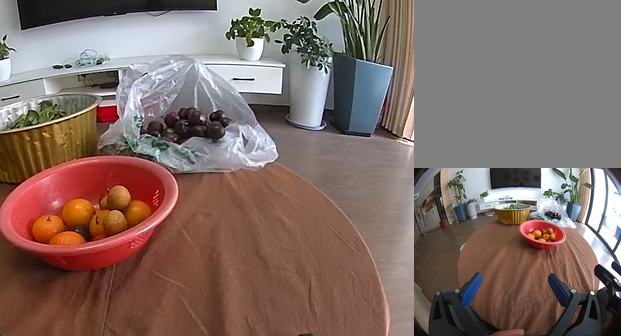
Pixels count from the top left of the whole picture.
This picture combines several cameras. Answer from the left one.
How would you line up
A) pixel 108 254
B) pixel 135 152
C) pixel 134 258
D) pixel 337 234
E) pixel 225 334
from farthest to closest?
pixel 135 152 → pixel 337 234 → pixel 134 258 → pixel 108 254 → pixel 225 334

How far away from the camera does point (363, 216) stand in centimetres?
131.4

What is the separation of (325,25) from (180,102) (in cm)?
202.4

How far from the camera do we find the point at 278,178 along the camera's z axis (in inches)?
20.14

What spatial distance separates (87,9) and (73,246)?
2172 millimetres

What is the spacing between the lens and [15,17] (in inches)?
74.27

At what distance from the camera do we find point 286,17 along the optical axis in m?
2.177

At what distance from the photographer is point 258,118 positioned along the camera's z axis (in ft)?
7.768

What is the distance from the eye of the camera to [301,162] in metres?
1.744

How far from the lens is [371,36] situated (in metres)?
1.901

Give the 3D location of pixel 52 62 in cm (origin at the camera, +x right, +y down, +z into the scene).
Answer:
(-104.4, -80.7, 210.6)

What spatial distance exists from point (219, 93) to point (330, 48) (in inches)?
67.98

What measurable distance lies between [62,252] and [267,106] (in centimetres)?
243.8

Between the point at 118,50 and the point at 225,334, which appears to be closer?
the point at 225,334

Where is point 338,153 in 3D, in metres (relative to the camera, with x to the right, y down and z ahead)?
(0.797, -0.115, 1.897)

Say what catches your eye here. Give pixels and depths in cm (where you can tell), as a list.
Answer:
- dark round fruits (192,123): 54.8 cm
- clear plastic bag (219,138)

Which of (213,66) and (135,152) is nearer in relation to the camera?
(135,152)

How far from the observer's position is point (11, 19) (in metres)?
1.883
